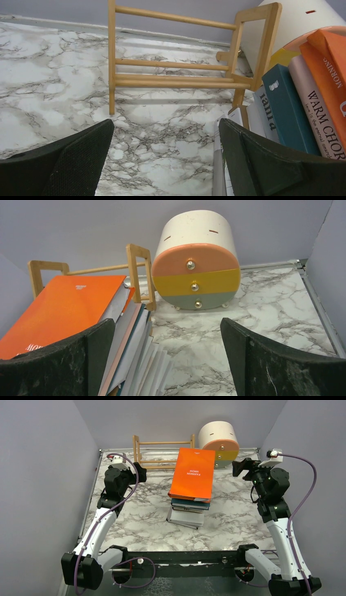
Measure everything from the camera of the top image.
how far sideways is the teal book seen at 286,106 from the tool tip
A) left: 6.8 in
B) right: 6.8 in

B

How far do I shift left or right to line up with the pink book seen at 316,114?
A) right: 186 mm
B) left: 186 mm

A

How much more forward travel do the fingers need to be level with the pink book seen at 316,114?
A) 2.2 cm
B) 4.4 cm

B

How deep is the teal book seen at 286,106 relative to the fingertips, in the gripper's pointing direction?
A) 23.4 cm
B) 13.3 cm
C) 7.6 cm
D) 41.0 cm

C

